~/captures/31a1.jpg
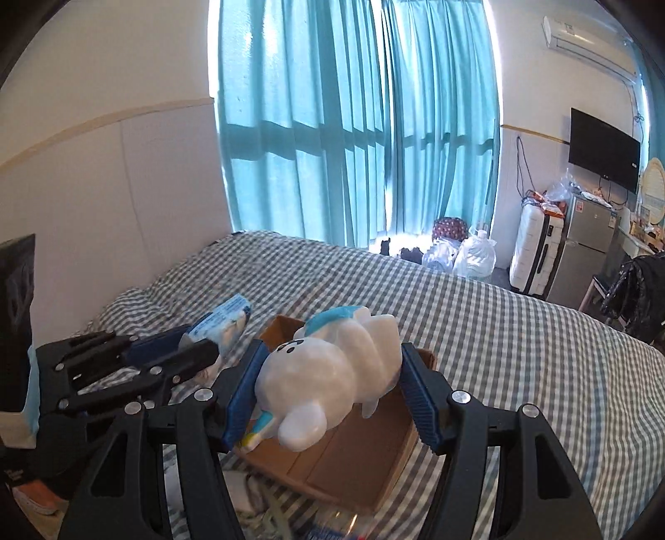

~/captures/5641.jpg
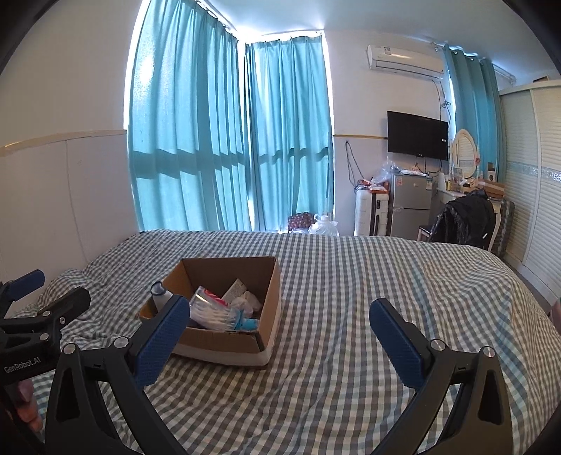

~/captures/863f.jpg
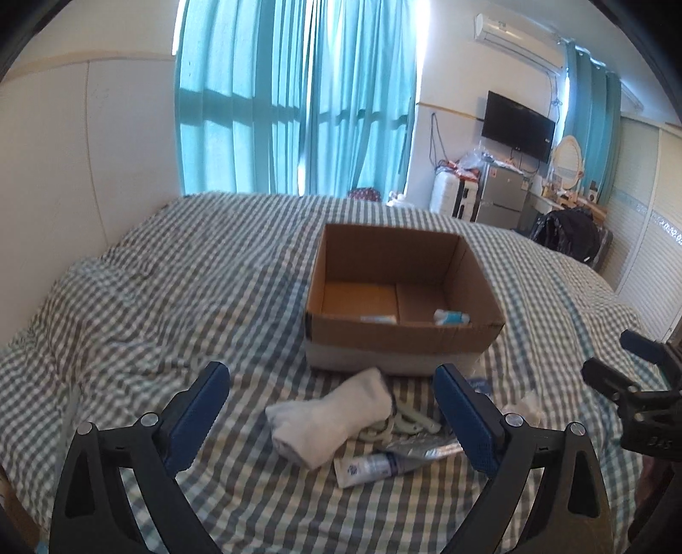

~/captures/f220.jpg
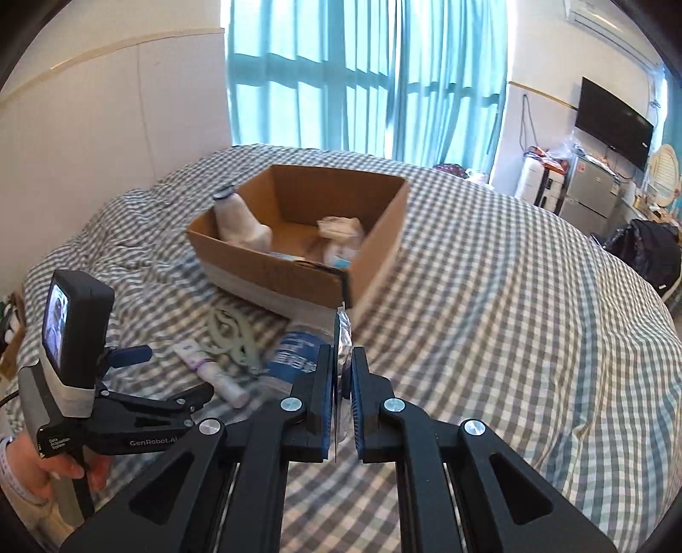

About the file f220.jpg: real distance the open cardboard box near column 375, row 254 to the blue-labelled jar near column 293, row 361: 0.12 m
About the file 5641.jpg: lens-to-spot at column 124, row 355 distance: 0.05 m
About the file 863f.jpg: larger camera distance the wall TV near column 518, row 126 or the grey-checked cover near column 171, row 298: the wall TV
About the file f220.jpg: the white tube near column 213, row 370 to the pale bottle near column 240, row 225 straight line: 0.17 m
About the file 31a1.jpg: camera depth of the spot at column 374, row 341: 0.09 m
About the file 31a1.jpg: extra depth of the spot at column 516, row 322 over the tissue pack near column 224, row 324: 0.21 m
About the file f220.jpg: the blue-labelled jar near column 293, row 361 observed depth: 0.21 m
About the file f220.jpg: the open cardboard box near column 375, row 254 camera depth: 0.24 m
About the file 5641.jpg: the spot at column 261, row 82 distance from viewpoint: 1.99 m
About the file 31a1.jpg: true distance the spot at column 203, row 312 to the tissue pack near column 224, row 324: 0.41 m
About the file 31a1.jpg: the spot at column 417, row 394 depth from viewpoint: 0.08 m
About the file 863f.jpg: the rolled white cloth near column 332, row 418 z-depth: 0.21 m
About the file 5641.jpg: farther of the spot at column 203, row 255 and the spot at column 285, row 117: the spot at column 285, row 117
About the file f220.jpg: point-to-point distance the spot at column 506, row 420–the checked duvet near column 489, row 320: 0.12 m
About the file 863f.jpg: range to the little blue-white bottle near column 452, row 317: 0.32 m
